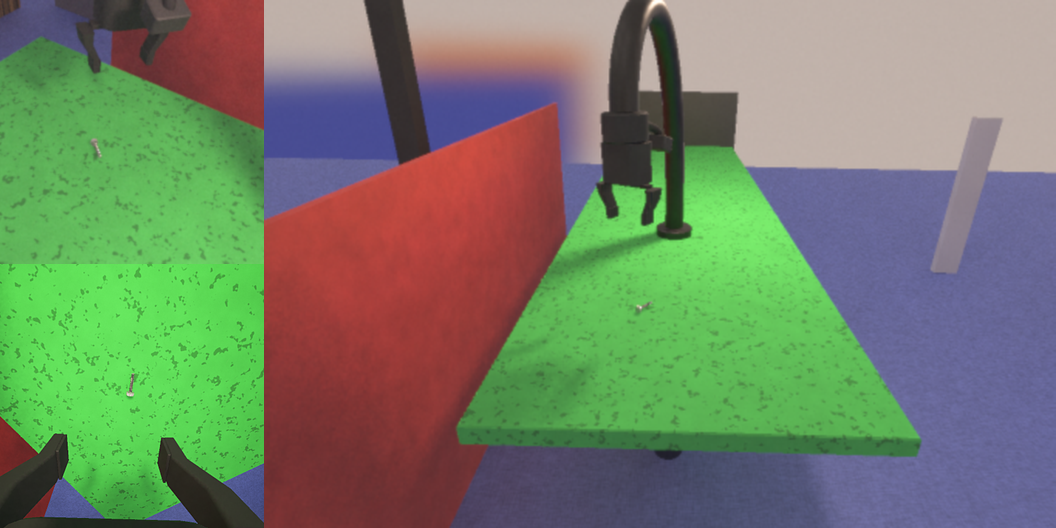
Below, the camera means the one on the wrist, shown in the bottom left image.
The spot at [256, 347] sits 28 cm from the camera.
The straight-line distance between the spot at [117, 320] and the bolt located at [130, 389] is 10 cm.
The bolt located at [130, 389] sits 27 cm from the camera.
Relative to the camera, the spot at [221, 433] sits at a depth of 33 cm.
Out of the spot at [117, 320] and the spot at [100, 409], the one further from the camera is the spot at [100, 409].
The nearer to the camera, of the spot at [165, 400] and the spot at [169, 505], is the spot at [165, 400].
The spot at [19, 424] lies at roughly 27 cm from the camera.
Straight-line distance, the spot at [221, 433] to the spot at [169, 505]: 20 cm.
